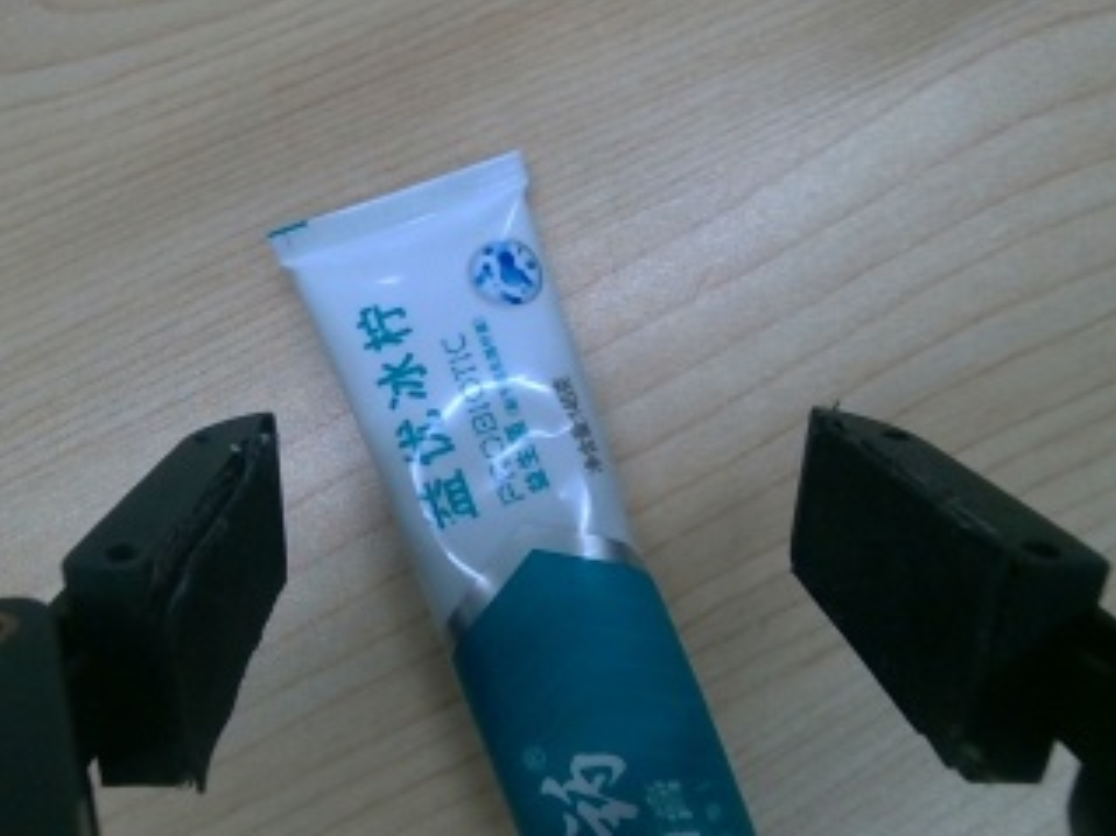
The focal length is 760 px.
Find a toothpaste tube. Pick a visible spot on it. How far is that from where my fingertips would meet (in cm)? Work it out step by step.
Where the fingertips would meet: at (526, 466), depth ≈ 11.4 cm
Toothpaste tube: at (418, 267), depth ≈ 12.8 cm
Ahead = object depth - fingertip depth = 12.8 - 11.4 = 1.4 cm
Right of the fingertips ≈ -1.7 cm
Down from the fingertips ≈ -3.3 cm
Total distance = √(ahead² + right² + down²) = √(1.4² + (-1.7)² + (-3.3)²) = 4.0 cm
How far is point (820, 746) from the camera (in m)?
0.129
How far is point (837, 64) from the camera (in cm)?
13.7
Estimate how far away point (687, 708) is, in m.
0.114
